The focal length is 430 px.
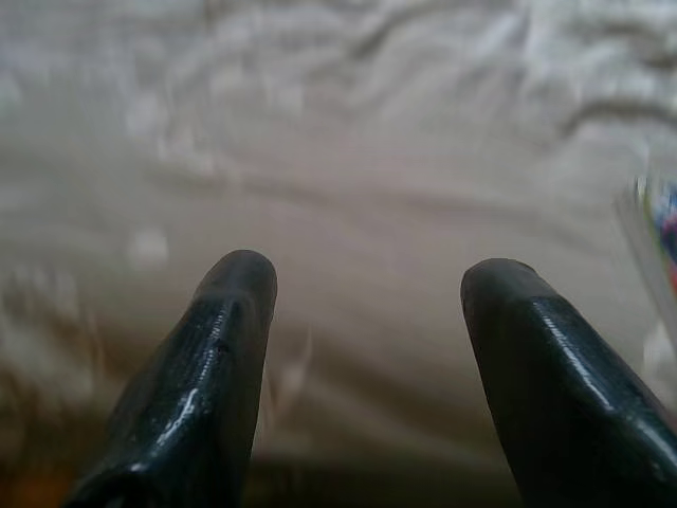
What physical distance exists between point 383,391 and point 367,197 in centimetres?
11.8

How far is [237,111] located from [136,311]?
0.483 ft

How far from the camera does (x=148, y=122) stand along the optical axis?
0.881 ft

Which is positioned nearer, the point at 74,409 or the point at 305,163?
the point at 74,409

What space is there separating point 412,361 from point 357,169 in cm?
12.7

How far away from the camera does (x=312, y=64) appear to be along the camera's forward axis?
32.3cm

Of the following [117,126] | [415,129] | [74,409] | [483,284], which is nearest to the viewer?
[483,284]

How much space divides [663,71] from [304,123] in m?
0.368

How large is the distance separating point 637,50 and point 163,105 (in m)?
0.447

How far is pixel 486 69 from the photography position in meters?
0.357

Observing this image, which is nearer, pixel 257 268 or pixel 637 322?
pixel 257 268

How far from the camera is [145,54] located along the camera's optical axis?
297mm

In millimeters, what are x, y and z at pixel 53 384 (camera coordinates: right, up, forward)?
(-148, -69, 220)

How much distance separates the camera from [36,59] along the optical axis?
0.905ft

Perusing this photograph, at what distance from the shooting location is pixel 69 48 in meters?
0.286

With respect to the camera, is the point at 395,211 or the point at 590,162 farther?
the point at 590,162

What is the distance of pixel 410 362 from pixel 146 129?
21.4cm

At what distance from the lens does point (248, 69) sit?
1.009ft

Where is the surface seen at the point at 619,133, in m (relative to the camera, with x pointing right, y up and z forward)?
(0.235, 0.099, 0.348)

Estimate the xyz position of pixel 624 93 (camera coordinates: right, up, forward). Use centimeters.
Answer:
(25.8, 14.3, 37.4)

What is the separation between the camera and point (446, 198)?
281mm

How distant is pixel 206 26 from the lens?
12.68 inches

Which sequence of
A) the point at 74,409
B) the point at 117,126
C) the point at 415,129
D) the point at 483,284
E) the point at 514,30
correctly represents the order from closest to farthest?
the point at 483,284, the point at 74,409, the point at 117,126, the point at 415,129, the point at 514,30
